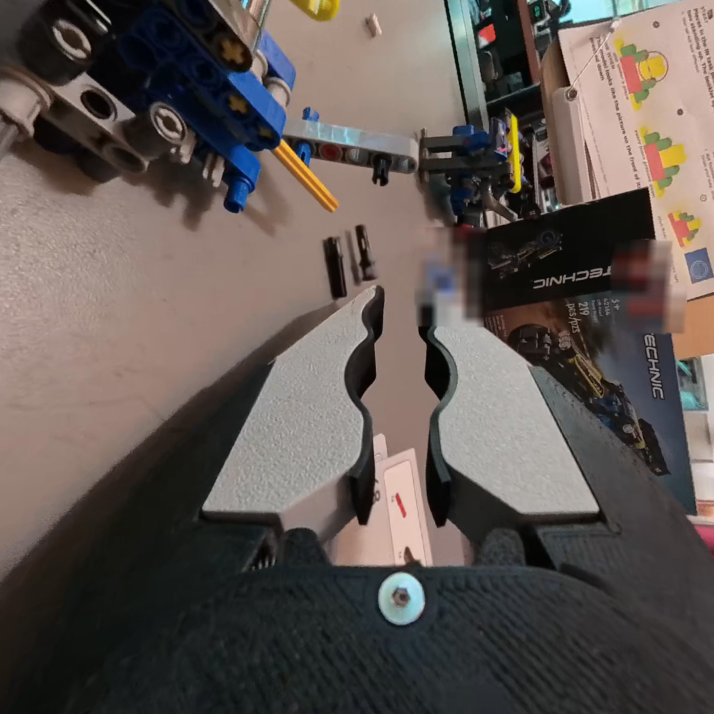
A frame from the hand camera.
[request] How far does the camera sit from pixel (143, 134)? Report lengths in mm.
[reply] Pixel (143, 134) sits about 74 millimeters away.
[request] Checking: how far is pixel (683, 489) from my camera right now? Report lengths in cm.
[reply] 29.1 centimeters, roughly.
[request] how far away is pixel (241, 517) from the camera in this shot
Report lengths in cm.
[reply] Estimated at 6.8 centimeters.
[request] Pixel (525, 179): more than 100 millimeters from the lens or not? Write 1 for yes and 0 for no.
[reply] 1
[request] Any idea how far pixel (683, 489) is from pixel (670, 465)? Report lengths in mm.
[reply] My estimate is 21 millimeters.
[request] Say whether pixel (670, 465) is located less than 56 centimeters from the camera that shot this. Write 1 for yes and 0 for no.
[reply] 1
